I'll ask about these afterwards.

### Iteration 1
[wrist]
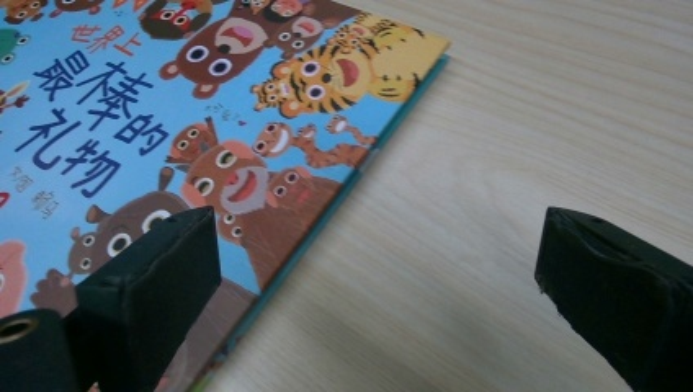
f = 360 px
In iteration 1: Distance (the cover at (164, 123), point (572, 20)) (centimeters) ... 20.8

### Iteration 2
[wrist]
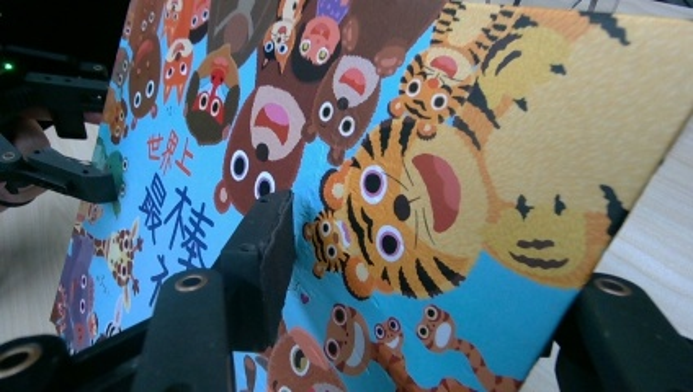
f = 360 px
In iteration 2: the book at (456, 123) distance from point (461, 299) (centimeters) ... 3.5
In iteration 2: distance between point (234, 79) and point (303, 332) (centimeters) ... 9.3
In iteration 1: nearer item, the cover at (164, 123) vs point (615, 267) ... point (615, 267)
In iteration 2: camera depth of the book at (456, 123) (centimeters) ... 7.1
